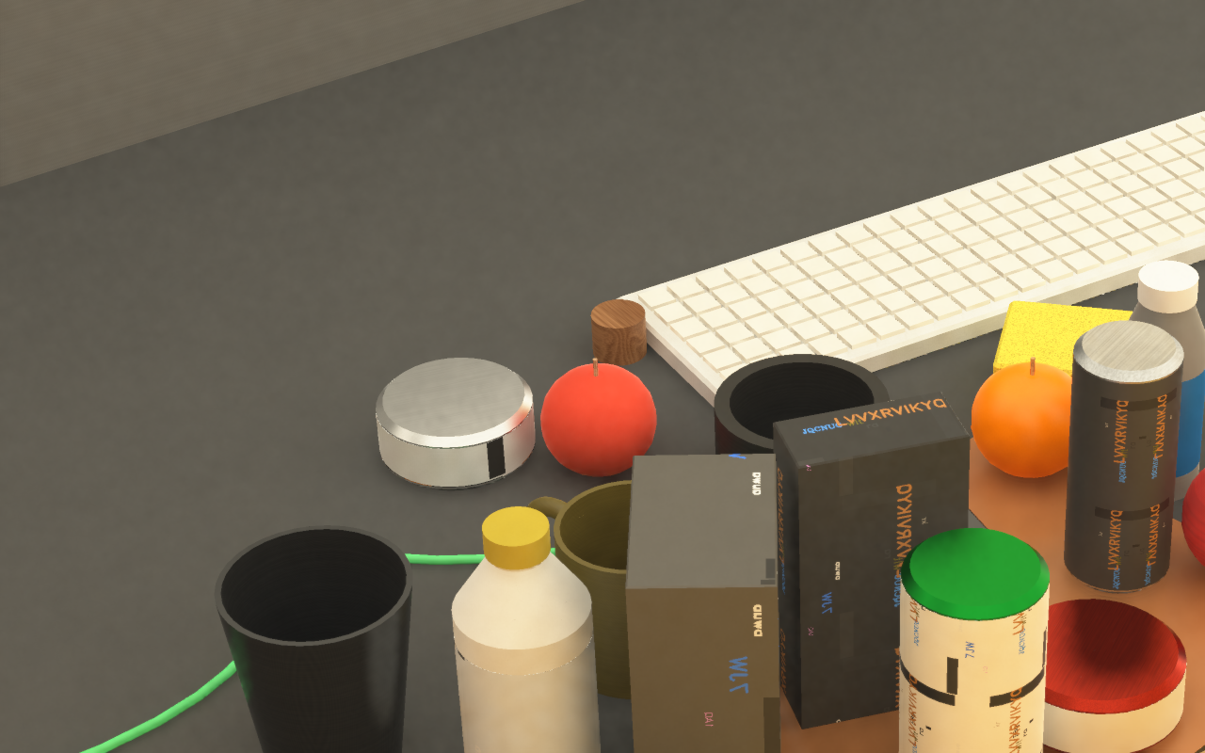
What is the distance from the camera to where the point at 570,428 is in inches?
63.72

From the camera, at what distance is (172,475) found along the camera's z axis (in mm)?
1670

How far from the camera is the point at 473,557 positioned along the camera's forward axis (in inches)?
62.51

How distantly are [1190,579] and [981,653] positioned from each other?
238mm

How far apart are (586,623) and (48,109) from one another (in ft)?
2.333

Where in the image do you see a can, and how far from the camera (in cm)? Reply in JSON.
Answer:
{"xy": [456, 424], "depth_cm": 163.7}

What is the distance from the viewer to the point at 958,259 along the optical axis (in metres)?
1.788

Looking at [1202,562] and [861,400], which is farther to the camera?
[861,400]

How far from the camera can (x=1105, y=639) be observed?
1459 mm

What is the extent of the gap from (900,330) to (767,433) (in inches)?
4.48

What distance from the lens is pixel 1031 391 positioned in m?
1.600

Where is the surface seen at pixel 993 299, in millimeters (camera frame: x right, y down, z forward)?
(223, -44, 1753)

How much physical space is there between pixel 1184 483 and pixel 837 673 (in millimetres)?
260

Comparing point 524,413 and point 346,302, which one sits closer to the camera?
point 524,413

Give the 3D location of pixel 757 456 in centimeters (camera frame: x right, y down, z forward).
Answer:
(7.0, 3.6, 139.3)

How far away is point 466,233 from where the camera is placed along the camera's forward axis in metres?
1.872

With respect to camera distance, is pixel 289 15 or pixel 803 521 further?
pixel 289 15

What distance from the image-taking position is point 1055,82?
199.9 cm
